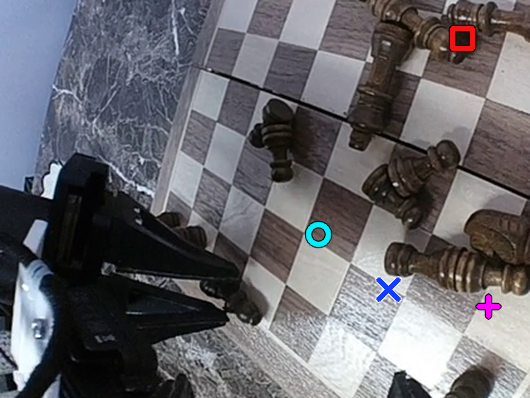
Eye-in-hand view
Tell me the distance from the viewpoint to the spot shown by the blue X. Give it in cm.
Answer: Approximately 17.8 cm.
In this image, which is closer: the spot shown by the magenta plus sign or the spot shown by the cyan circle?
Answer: The spot shown by the magenta plus sign, it seems.
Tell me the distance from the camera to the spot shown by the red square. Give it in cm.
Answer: 15.2 cm, roughly.
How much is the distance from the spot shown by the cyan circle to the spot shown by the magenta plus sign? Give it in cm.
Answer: It comes to 8.8 cm.
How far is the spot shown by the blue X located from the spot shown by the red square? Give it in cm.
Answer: Roughly 11.0 cm in a straight line.
